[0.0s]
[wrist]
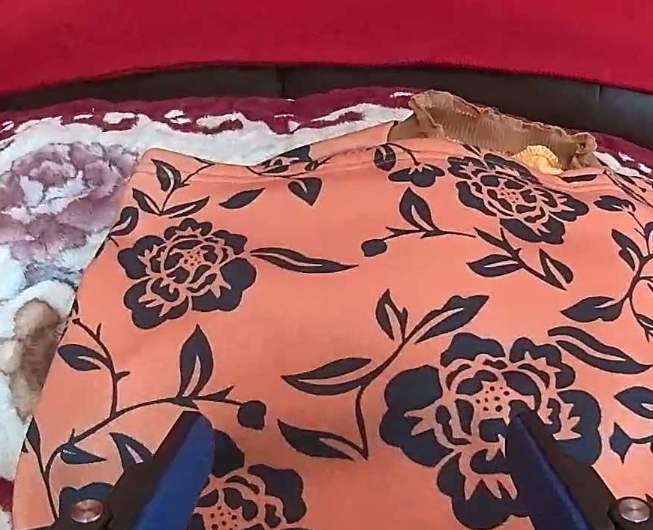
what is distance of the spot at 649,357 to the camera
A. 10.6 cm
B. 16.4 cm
B.

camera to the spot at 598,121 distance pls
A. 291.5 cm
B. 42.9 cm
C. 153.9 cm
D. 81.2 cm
B.

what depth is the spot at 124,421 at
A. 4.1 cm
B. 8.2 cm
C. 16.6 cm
C.

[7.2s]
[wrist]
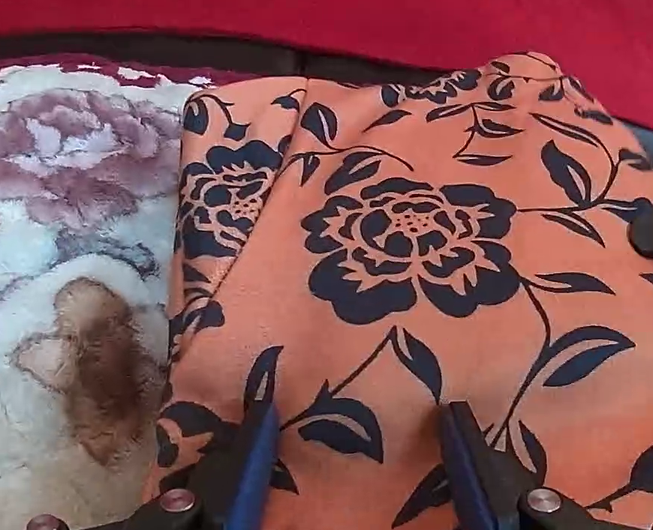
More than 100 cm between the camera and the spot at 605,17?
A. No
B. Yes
A.

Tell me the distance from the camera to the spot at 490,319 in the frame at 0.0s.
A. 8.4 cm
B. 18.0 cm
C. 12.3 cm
B.

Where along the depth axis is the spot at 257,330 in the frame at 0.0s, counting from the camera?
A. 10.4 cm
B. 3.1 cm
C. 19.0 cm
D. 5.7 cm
C.

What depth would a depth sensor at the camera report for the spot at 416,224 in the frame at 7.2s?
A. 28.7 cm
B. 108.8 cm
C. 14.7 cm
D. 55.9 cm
C.

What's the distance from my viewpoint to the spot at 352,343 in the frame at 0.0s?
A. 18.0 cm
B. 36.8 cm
A.

